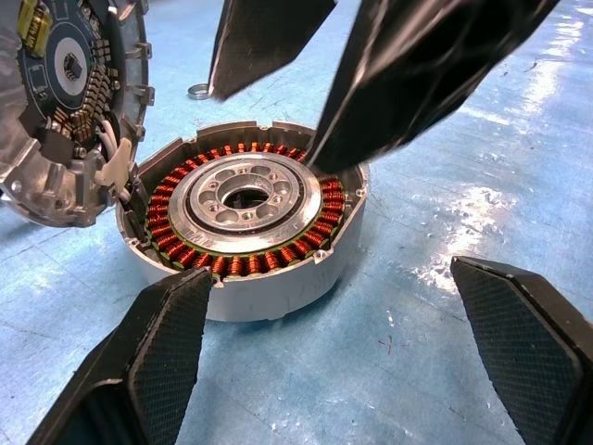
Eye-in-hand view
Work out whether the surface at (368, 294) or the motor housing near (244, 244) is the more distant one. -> Of the surface at (368, 294) and the motor housing near (244, 244), the one farther from the camera is the surface at (368, 294).
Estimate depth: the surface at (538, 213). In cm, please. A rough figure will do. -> The distance between the lens and the surface at (538, 213) is 18 centimetres.
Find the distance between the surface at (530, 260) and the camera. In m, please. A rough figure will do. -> The surface at (530, 260) has a depth from the camera of 0.16 metres.
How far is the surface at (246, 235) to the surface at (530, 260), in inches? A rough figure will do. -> A straight line from the surface at (246, 235) to the surface at (530, 260) would be 5 inches long.
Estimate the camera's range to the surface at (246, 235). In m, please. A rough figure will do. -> The surface at (246, 235) is at a depth of 0.13 metres.
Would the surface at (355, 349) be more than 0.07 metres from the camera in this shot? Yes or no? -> Yes
